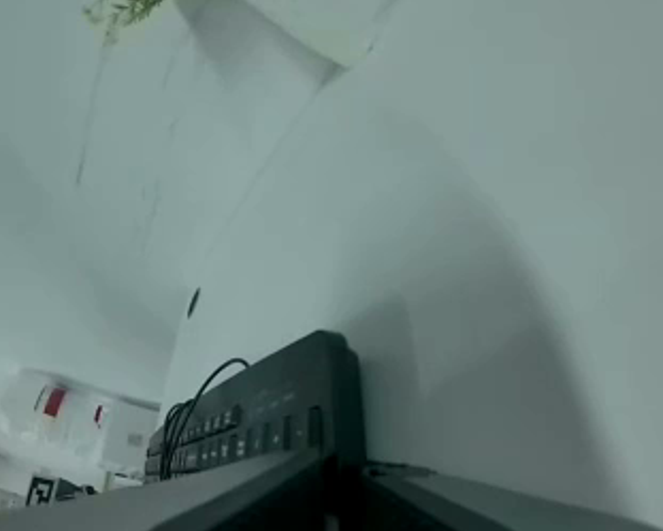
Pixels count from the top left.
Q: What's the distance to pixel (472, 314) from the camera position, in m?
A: It's roughly 0.12 m from the lens.
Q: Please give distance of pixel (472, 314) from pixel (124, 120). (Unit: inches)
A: Estimated: 23 in.
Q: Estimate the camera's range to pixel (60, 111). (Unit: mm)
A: I'd say 436 mm.
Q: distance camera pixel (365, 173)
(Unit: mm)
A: The camera is 246 mm from pixel (365, 173).
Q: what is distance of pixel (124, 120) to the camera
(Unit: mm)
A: Around 470 mm.
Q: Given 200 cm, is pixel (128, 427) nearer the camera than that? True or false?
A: true
